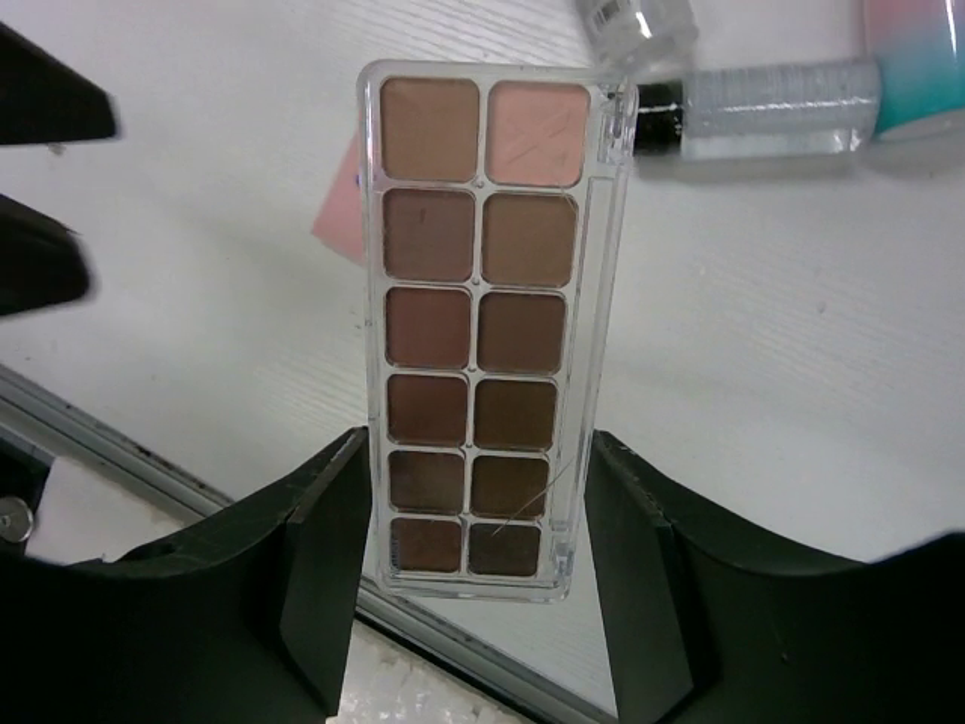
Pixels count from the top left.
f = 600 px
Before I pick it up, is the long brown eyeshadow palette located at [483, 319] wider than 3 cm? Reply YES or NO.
YES

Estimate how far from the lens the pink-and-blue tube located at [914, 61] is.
20.9 cm

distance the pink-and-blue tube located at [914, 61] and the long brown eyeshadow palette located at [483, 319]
20.0 cm

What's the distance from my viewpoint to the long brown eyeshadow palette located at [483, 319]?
12.8 cm

